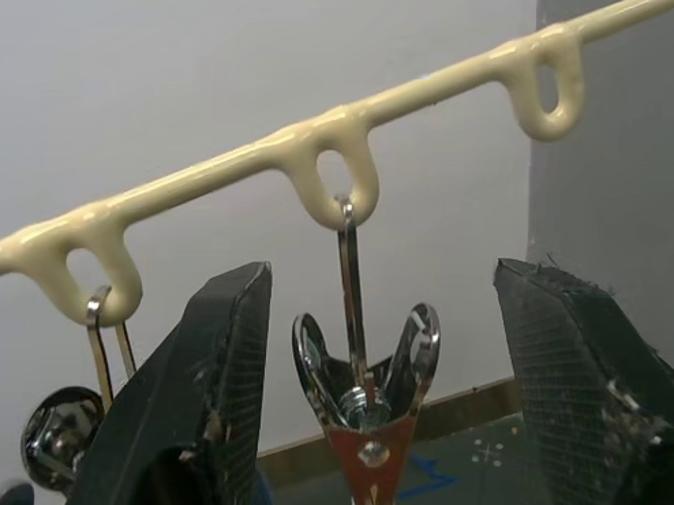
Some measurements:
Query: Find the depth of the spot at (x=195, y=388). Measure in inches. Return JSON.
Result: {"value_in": 2.6}
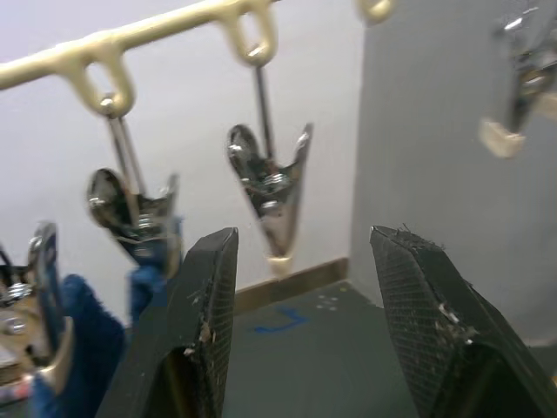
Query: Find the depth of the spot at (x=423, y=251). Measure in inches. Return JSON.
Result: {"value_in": 3.1}
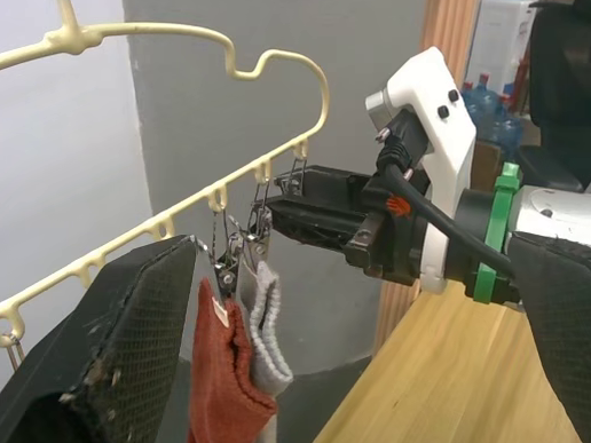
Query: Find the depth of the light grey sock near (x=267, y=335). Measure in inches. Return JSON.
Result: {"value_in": 7.8}
